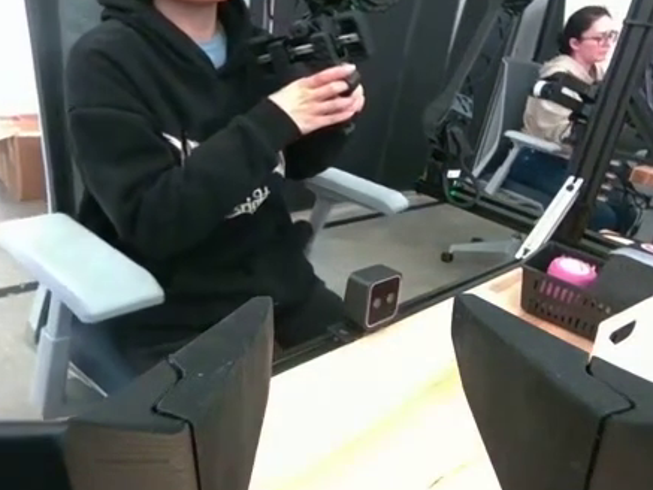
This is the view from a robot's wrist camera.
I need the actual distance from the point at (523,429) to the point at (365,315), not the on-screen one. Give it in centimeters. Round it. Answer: Straight line: 36 cm.
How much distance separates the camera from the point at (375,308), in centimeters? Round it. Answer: The camera is 44 cm from the point at (375,308).
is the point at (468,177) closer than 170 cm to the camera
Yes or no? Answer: yes
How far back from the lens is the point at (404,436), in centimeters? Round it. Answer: The camera is 35 cm from the point at (404,436).
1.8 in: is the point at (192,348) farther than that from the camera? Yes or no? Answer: yes
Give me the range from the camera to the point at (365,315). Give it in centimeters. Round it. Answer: Depth: 44 cm.
